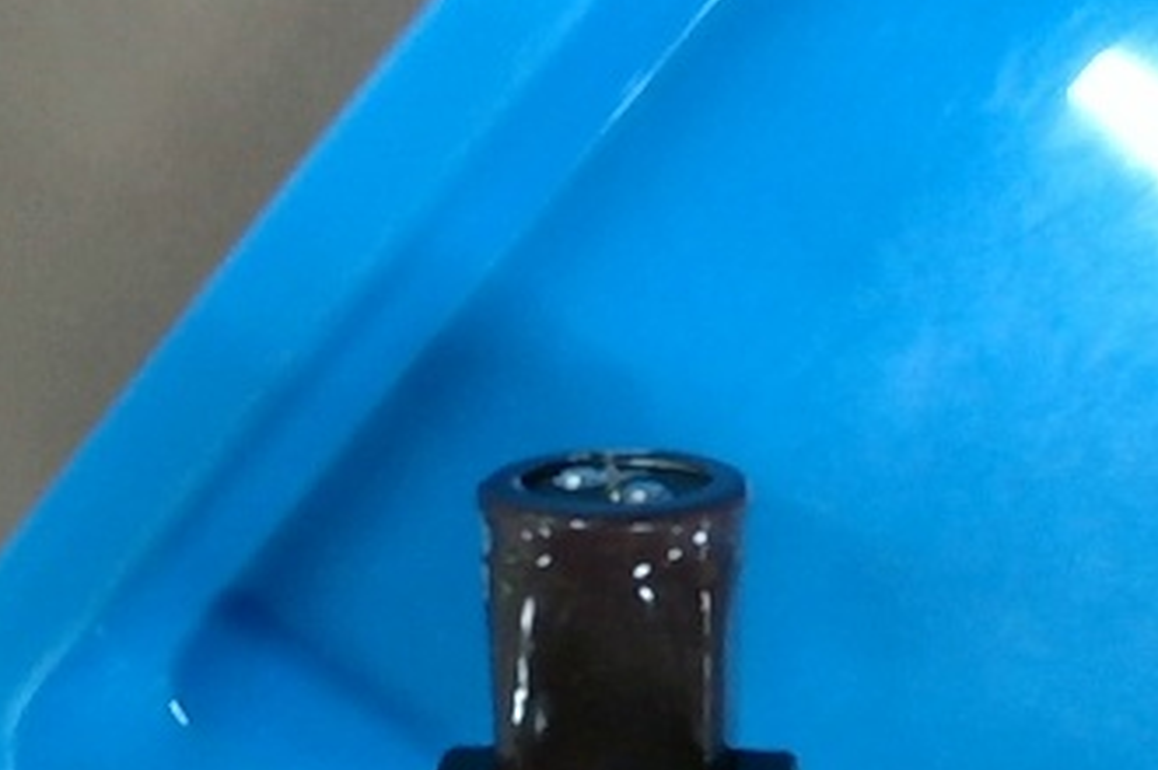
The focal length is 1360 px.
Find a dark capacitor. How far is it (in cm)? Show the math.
Position in the image: (613, 544)
Endpoints: (498, 752), (722, 752)
Size in pixels = 722 - 498 = 224 px
Physical size ~ 2.3 cm
Distance = focal length * physical size / size in pixels = 1360 * 2.3 / 224 = 14.0 cm
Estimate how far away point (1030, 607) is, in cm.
19.0
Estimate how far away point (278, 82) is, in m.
0.18
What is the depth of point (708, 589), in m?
0.13
